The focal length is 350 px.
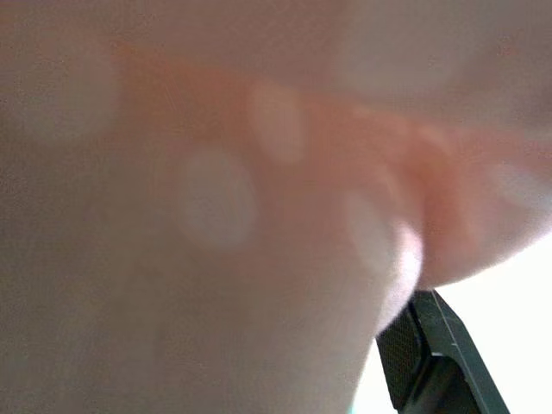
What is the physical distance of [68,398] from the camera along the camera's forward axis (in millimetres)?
106

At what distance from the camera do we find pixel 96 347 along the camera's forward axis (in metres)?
0.109

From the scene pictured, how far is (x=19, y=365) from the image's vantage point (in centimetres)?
10.5

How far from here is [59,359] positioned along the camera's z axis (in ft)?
0.354

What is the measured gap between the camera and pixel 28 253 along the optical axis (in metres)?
0.112

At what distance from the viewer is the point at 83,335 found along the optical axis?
11.0cm
